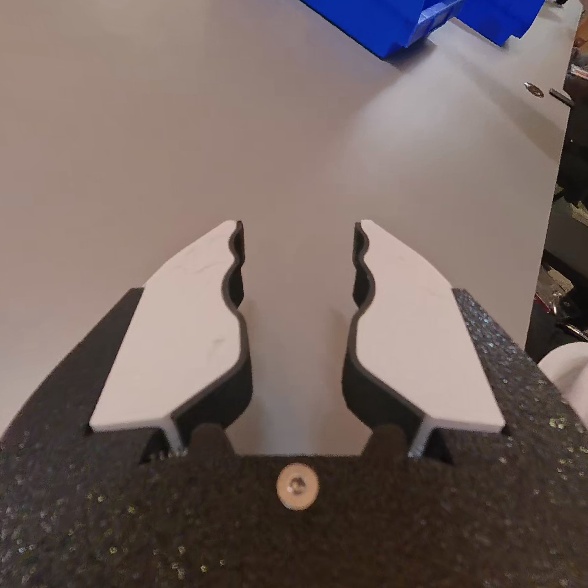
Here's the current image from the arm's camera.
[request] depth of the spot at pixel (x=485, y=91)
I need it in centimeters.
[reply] 42.6
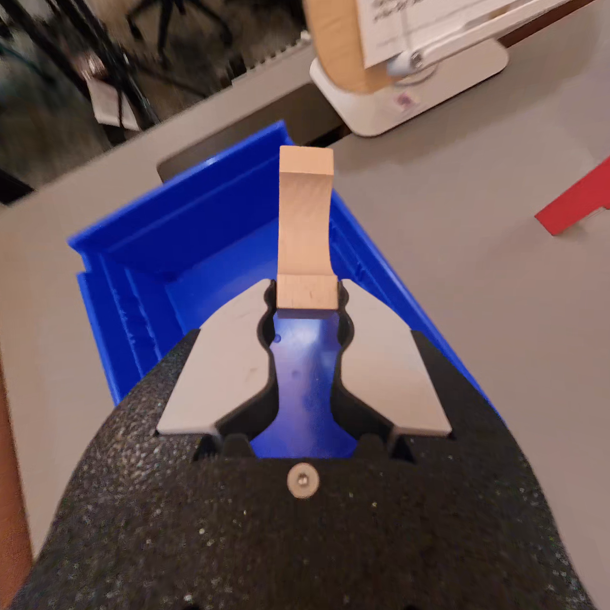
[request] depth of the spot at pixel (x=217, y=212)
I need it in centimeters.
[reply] 26.7
